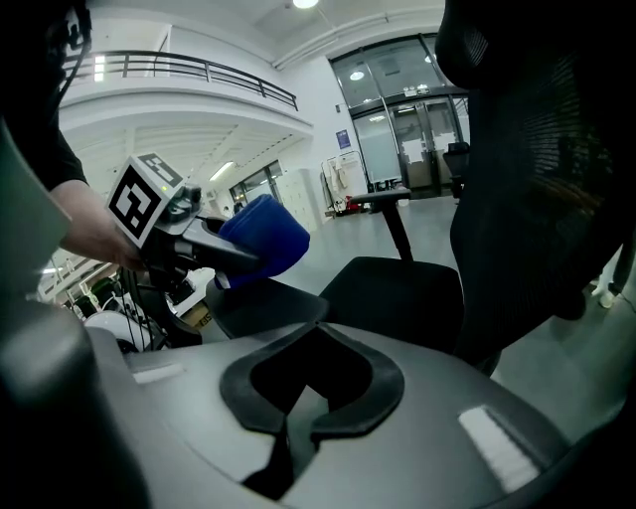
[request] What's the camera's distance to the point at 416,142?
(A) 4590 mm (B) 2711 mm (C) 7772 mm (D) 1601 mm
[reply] (B)
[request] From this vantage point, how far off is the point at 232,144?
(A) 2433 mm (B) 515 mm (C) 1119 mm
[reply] (A)
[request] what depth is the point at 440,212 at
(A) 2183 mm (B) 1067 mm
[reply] (A)
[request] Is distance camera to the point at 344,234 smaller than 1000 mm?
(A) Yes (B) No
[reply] (B)
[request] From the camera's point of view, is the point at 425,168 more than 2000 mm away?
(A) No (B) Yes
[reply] (B)
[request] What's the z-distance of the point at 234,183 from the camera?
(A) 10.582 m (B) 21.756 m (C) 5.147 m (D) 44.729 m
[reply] (C)
